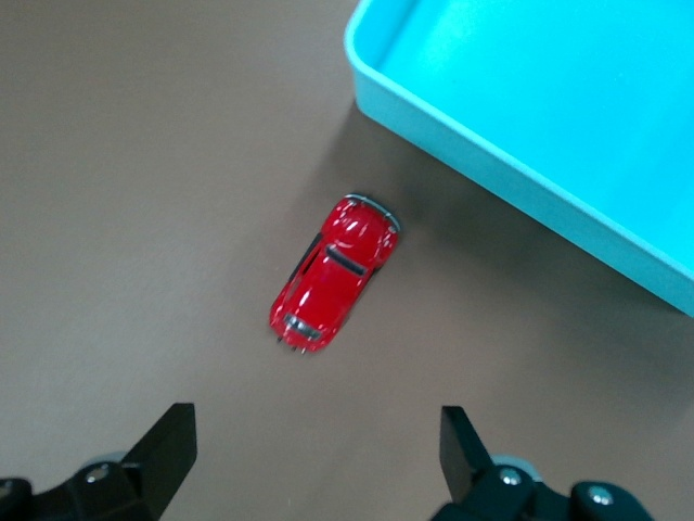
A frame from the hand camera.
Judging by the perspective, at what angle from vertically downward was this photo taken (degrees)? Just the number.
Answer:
7
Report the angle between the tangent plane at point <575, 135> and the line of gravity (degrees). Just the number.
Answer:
89
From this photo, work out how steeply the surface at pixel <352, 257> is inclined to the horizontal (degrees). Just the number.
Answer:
9
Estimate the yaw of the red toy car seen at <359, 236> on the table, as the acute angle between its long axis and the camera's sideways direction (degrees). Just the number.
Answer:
56
